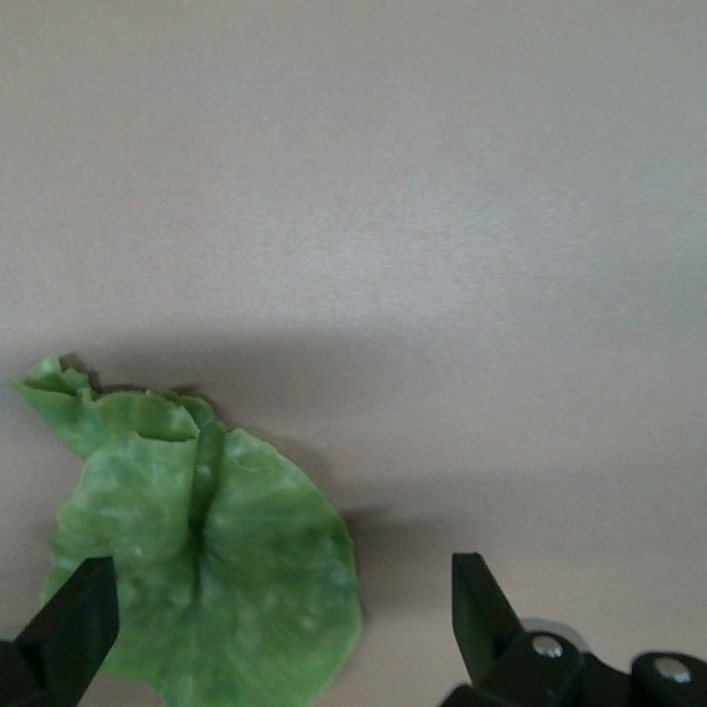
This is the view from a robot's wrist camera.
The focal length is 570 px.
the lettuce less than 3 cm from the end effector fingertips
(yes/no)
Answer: no
